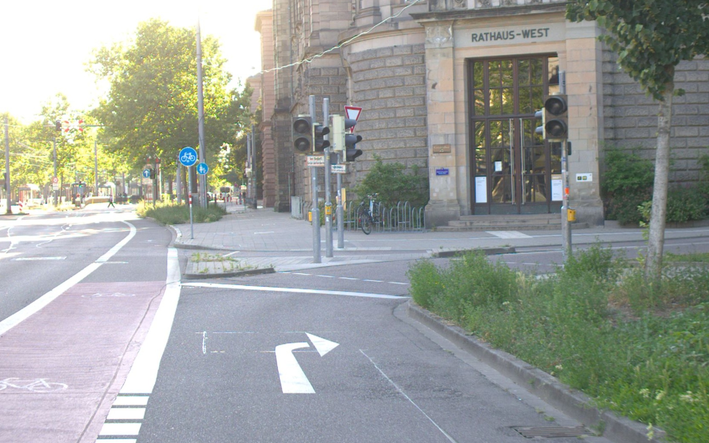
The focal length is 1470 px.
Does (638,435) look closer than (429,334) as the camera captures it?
Yes

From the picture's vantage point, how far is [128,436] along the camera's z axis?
9611 mm

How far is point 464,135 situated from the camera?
4733cm

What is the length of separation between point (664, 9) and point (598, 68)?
30.1 m

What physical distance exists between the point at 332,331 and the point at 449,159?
101 ft

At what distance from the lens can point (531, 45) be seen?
46.5 meters

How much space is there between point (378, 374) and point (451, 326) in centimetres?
344

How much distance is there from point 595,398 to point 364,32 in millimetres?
41734

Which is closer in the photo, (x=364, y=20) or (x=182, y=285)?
(x=182, y=285)

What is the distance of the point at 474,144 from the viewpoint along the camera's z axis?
47.3m

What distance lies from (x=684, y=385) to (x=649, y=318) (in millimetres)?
5107

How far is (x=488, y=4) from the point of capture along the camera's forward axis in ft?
154

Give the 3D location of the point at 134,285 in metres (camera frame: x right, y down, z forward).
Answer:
(-3.74, 1.08, 25.07)

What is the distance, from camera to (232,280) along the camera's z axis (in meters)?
25.9

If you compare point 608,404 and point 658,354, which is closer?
point 608,404

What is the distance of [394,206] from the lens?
47232 mm

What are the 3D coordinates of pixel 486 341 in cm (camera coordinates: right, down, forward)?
(130, 117, 1452)

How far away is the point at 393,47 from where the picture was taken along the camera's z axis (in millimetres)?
50370

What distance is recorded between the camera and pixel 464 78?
47298 millimetres

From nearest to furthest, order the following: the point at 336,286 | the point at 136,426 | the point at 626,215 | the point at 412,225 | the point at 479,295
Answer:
1. the point at 136,426
2. the point at 479,295
3. the point at 336,286
4. the point at 626,215
5. the point at 412,225

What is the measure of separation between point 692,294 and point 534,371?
5027 millimetres

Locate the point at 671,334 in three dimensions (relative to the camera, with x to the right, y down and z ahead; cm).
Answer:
(294, 104, 1372)

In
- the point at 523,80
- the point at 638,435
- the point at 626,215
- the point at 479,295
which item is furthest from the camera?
the point at 523,80
